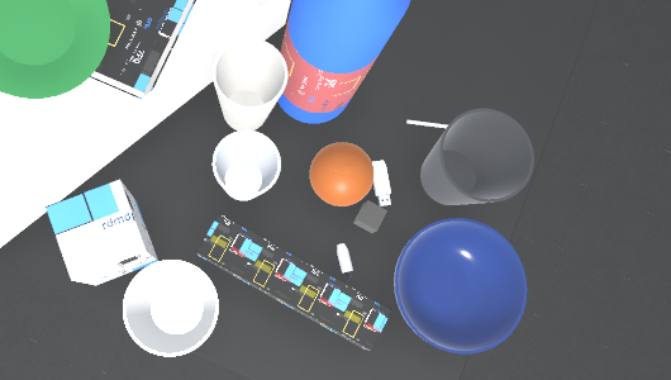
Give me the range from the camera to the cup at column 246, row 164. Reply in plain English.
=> Its depth is about 69.5 cm.
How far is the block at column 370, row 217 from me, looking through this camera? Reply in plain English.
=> 68.6 cm or so.
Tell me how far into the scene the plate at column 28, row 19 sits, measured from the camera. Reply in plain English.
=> Around 62.6 cm.
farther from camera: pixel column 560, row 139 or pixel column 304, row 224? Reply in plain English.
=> The farther one is pixel column 560, row 139.
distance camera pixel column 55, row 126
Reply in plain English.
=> That's 66.6 cm.
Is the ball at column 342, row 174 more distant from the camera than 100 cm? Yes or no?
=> no
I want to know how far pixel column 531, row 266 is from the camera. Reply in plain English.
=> I'd say 158.2 cm.
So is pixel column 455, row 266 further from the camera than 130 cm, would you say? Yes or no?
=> no
